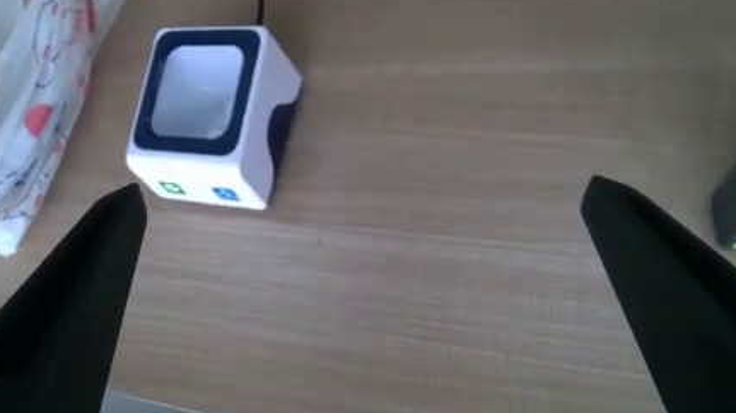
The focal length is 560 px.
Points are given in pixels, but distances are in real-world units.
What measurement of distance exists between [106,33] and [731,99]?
1.647 ft

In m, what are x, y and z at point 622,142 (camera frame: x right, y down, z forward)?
(0.154, -0.039, 0.357)

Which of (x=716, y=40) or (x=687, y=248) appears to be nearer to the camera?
(x=687, y=248)

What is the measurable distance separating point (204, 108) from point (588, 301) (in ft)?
0.879

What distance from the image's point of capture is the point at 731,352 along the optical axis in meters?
0.080

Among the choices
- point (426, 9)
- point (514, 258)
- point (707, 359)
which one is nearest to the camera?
point (707, 359)

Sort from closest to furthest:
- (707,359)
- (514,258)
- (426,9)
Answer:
1. (707,359)
2. (514,258)
3. (426,9)

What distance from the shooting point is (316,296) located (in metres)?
0.364

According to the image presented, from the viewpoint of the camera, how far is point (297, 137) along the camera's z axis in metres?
0.417

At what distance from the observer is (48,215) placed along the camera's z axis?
44.8 centimetres

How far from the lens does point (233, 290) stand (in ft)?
1.247

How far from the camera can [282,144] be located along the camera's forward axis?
408mm

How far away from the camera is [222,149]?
0.357 m

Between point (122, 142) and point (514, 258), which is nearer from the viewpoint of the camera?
point (514, 258)

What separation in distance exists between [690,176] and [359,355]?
220 mm

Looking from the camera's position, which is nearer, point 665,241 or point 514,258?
point 665,241

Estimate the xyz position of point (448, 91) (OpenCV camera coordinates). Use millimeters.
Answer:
(55, -81, 401)

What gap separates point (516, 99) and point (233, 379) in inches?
10.41

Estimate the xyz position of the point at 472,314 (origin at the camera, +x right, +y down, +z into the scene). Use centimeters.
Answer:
(6.1, 6.5, 33.7)

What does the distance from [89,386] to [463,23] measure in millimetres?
393

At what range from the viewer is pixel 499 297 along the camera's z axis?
1.105 feet

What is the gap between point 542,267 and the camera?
1.110 feet

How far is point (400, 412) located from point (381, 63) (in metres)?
0.248
